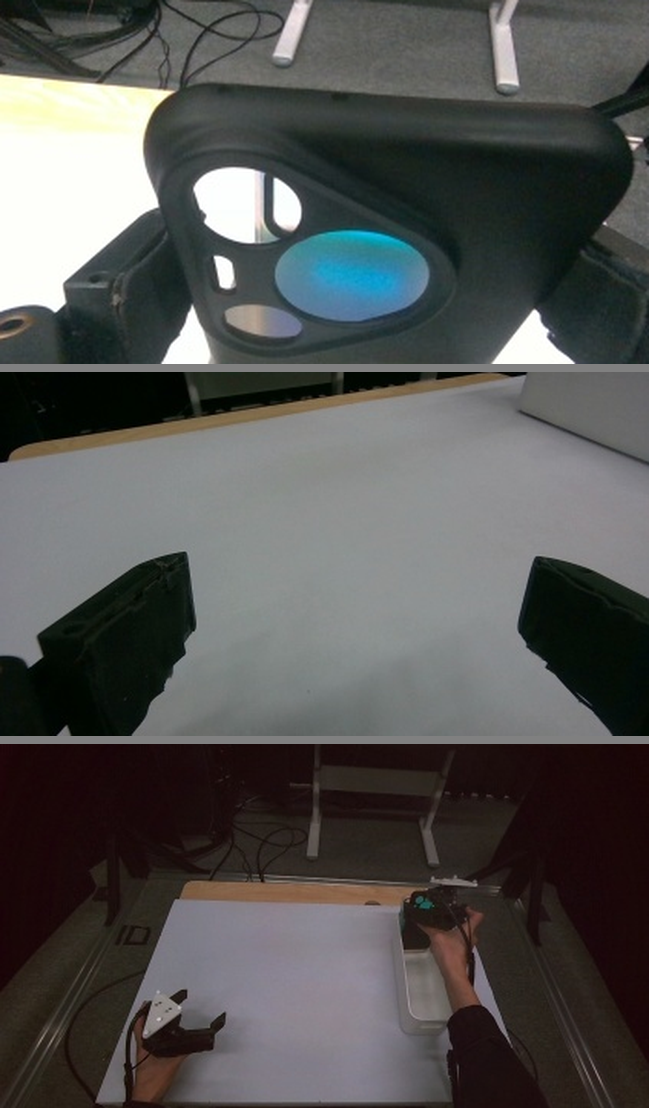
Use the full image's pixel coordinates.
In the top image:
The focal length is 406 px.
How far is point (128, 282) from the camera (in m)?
0.068
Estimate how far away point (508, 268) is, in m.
0.073
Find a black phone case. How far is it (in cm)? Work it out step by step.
Pixel: (389, 286)
Edge pixels: (179, 255), (575, 255)
Span in the image = 575 − 179 = 396 px
Physical span ≈ 7.2 cm
Depth = focal length × physical span ÷ span in the image = 406 × 7.2 ÷ 396 = 7.4 cm
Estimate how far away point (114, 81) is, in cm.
134.0
